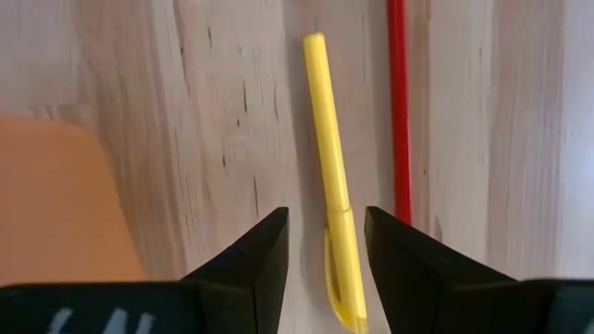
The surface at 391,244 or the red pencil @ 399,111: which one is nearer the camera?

The surface at 391,244.

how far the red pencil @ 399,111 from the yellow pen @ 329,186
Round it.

Roughly 5 centimetres.

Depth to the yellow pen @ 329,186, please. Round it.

Roughly 13 centimetres.

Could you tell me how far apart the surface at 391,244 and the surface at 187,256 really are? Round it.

Roughly 11 centimetres.

